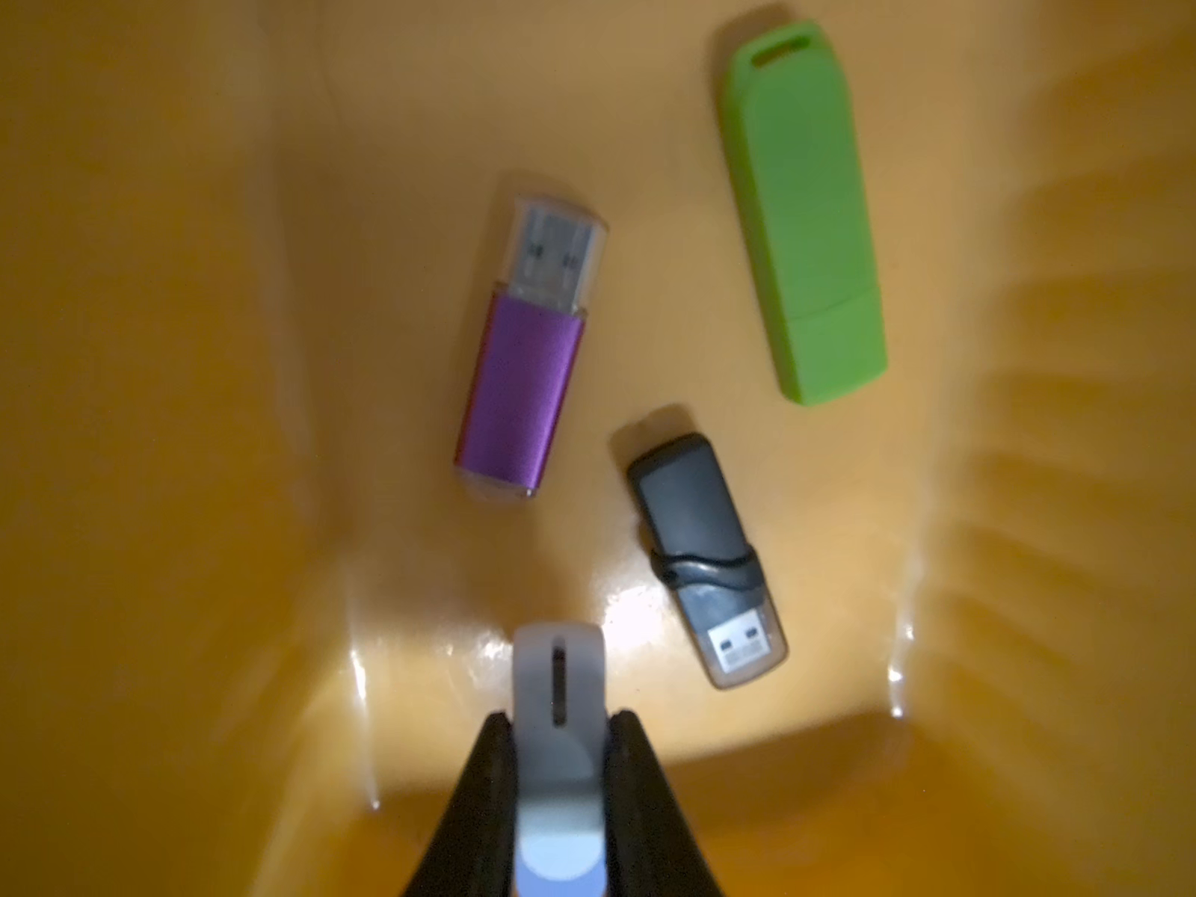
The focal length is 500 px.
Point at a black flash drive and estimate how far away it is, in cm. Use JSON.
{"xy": [704, 558], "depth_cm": 10.8}
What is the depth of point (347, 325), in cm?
9.1
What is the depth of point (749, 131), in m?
0.083
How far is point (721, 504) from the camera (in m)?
0.105
